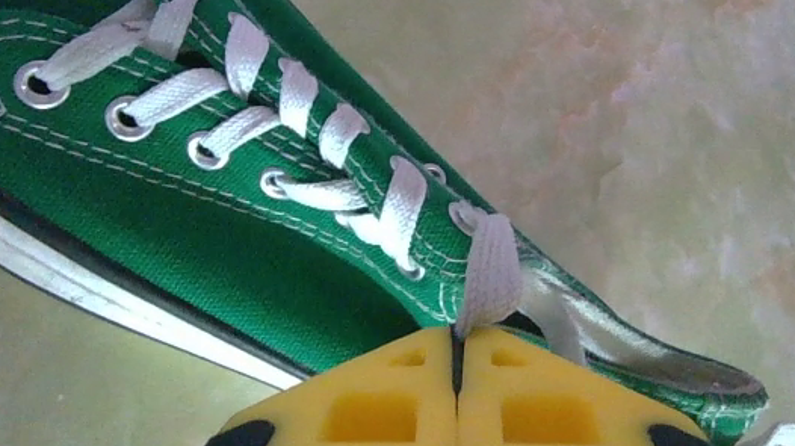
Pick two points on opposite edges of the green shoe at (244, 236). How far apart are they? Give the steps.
Real size ≈ 7.8 cm
Opposite edges: (159, 338), (370, 87)
Size in pixels = √((370 - 159)² + (338 - 87)²) = 328 px
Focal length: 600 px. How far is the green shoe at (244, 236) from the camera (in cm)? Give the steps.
Depth = focal length · real size / size in pixels = 600 · 7.8 / 328 = 14.3 cm
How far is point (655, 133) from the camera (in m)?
0.272
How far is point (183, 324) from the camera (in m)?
0.128
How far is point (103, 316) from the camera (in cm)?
13.3
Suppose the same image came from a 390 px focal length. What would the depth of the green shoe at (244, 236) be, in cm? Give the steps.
Depth = focal length · real size / size in pixels = 390 · 7.8 / 328 = 9.3 cm
